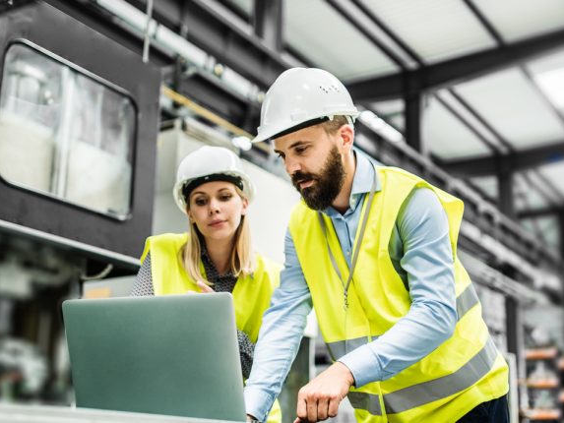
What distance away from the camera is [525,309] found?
974cm

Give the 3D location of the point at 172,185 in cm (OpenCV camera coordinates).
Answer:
(-51, -12, 315)

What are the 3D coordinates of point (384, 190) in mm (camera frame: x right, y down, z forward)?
(244, -51, 1638)

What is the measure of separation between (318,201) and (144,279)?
60cm

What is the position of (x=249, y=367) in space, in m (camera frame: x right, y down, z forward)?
(-0.09, 0.44, 1.92)

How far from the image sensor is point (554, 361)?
9120 millimetres

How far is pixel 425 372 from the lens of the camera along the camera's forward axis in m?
1.56

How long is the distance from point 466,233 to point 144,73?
17.4ft

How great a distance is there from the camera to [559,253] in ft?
40.9

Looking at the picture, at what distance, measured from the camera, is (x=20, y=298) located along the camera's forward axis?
3906 mm

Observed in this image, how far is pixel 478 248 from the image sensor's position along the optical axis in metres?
7.68

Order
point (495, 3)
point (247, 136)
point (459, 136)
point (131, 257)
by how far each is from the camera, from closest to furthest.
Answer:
point (131, 257) < point (247, 136) < point (495, 3) < point (459, 136)

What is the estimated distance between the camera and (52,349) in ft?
13.7

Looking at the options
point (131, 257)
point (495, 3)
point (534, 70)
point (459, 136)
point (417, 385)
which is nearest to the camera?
point (417, 385)

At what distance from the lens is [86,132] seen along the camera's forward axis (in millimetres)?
2361

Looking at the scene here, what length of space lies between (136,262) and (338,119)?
40.4 inches

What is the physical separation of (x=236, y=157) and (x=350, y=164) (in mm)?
525

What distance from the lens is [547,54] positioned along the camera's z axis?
240 inches

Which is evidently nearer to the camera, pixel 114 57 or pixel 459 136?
pixel 114 57

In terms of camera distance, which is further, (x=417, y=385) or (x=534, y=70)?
(x=534, y=70)

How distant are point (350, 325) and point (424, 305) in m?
0.23

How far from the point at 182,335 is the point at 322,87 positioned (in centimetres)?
83

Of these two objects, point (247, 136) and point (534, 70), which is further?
point (534, 70)
